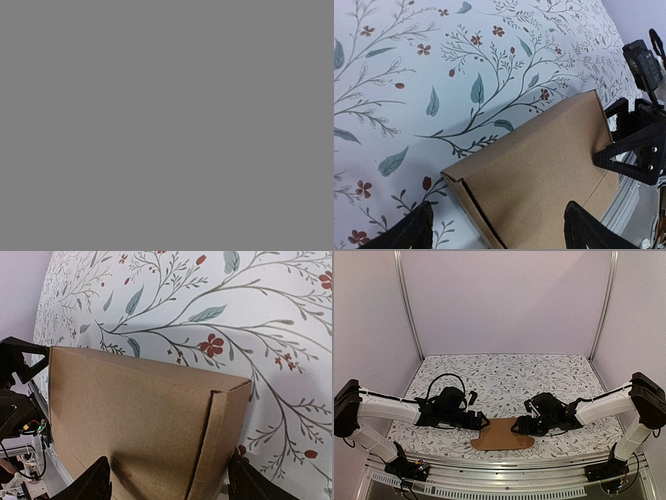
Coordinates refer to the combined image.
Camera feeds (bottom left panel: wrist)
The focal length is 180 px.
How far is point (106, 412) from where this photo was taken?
0.320ft

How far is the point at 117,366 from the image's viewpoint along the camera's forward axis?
8.9 centimetres

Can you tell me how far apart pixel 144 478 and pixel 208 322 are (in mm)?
100

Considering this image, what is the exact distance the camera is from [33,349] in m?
0.168

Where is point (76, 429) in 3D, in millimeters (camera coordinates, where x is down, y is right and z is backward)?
(44, -73, -126)

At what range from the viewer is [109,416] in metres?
0.096

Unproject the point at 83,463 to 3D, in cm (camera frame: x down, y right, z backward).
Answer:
(7.6, -7.2, -12.6)

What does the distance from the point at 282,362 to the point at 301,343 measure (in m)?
0.016

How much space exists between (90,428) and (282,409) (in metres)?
0.122

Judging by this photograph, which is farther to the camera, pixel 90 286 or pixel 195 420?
pixel 90 286

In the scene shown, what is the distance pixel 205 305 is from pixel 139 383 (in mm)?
72

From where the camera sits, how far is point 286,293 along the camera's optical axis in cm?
7.9

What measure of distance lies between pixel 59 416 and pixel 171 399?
14.0 centimetres

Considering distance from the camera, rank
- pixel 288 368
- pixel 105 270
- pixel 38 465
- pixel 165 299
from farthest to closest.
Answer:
pixel 38 465 > pixel 105 270 > pixel 165 299 > pixel 288 368

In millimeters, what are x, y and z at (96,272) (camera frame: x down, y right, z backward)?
(-138, -95, -200)

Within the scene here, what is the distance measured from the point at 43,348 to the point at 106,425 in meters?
0.144

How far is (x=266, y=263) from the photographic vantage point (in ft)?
0.274

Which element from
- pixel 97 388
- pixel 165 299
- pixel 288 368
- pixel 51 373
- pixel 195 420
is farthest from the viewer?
pixel 51 373

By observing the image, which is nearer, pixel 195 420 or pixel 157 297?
pixel 195 420

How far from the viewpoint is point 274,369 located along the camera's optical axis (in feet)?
0.286

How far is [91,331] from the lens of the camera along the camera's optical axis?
7.92 inches

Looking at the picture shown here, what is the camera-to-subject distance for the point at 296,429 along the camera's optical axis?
7.8 centimetres

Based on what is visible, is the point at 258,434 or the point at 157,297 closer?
the point at 258,434
